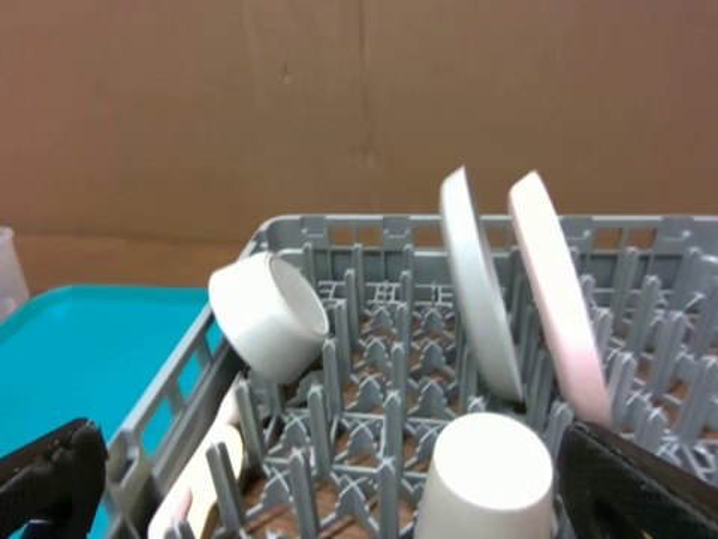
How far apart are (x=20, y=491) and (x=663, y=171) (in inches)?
25.78

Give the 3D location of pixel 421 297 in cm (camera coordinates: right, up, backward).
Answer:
(7.1, -3.2, -56.7)

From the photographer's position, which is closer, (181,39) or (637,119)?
(637,119)

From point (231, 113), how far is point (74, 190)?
338 mm

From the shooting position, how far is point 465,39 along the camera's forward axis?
0.55 metres

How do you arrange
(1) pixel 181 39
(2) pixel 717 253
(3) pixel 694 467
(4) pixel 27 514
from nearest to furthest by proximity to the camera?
1. (4) pixel 27 514
2. (3) pixel 694 467
3. (2) pixel 717 253
4. (1) pixel 181 39

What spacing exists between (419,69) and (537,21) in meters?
0.13

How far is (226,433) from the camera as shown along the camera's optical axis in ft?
1.13

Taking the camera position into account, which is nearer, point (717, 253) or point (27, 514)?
point (27, 514)

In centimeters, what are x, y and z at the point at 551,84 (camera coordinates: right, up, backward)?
(21.3, 20.5, -54.9)

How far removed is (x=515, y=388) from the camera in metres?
0.33

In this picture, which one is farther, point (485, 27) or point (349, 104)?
point (349, 104)

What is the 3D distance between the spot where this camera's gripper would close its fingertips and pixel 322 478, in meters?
0.29

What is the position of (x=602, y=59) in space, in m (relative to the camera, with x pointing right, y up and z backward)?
(0.258, 0.224, -0.528)

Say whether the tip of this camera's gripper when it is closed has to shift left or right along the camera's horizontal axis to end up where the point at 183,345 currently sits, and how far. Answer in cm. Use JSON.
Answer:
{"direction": "left", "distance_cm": 12.8}

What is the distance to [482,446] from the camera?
251 millimetres

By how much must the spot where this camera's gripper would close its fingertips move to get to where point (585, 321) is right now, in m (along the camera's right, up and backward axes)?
(0.138, 0.004, -0.198)

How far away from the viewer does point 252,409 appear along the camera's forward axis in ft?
1.11

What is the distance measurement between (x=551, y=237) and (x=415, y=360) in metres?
0.21

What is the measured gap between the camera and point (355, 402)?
16.34 inches

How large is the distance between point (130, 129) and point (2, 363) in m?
0.37

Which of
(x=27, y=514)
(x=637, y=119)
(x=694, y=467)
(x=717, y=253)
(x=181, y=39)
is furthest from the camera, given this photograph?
(x=181, y=39)

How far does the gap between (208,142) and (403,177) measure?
28.0 centimetres

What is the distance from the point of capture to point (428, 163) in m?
0.62

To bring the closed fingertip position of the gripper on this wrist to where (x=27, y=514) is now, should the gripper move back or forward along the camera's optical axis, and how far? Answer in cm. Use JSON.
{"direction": "back", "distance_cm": 2.5}

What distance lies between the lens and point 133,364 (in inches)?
19.52

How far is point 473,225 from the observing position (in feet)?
1.02
